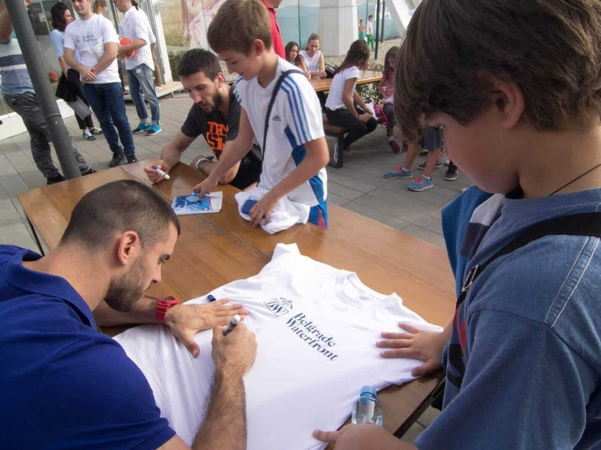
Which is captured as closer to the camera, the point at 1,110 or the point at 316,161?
the point at 316,161

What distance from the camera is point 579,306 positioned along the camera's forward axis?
479mm

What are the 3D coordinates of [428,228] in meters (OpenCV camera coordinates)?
(1.09, 0.03, 3.47)

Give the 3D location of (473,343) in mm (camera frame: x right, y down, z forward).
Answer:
(247, 170, 581)

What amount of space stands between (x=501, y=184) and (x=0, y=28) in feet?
15.5

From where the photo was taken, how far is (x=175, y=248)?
176 centimetres

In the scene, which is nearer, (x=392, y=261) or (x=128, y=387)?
(x=128, y=387)

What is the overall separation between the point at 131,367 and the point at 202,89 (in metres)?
2.01

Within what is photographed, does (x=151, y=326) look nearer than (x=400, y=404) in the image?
No

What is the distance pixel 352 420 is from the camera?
97 cm

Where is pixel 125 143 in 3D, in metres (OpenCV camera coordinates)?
(-2.16, -1.01, 4.88)

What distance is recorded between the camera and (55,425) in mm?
741

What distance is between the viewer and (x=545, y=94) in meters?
0.53

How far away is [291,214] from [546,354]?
1.53 m

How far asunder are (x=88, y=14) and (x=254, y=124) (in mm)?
3730

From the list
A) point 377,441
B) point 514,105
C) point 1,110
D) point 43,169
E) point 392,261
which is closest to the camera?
point 514,105

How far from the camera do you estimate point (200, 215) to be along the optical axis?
209 centimetres

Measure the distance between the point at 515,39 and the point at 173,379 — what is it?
1.09 m

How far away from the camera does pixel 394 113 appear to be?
713 millimetres

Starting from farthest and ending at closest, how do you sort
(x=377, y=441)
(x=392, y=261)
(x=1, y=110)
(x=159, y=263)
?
(x=1, y=110) → (x=392, y=261) → (x=159, y=263) → (x=377, y=441)

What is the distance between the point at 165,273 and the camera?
5.28 ft

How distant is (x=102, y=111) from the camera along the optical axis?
189 inches

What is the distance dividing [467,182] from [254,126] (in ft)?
10.3
